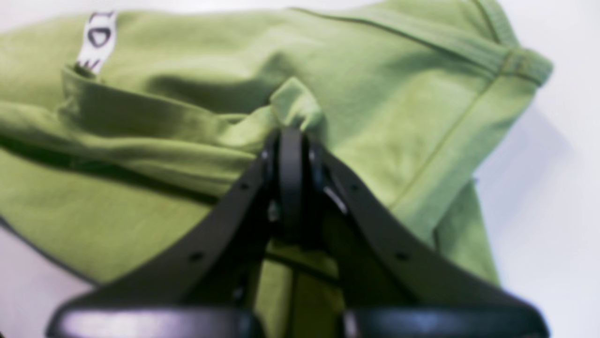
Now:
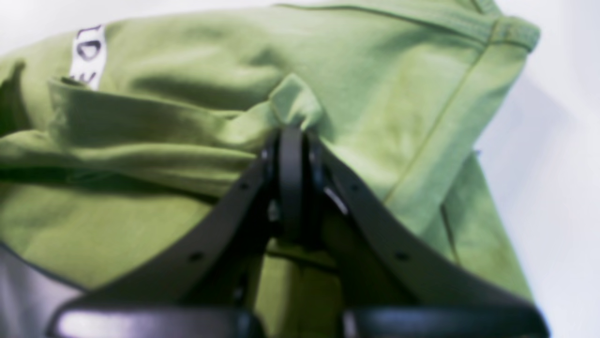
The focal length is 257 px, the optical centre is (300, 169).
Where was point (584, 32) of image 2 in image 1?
out of view
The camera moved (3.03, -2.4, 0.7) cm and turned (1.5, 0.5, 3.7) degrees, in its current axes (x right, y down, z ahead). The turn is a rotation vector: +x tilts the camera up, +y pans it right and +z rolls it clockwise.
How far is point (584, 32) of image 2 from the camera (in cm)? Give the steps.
In image 1: out of view, so can't triangulate
Depth ≈ 11.4 cm
